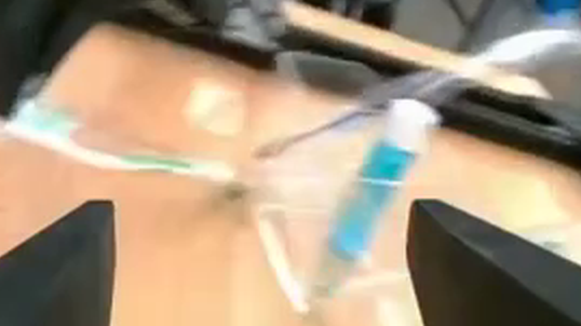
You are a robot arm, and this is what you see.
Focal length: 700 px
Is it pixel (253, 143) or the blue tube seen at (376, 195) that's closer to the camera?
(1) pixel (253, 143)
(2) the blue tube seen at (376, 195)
(2)
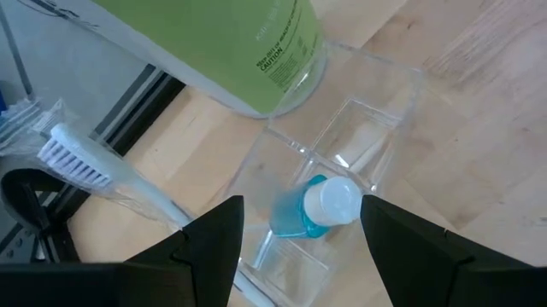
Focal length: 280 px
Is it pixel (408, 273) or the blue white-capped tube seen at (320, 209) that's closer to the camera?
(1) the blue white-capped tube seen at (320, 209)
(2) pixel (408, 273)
(2)
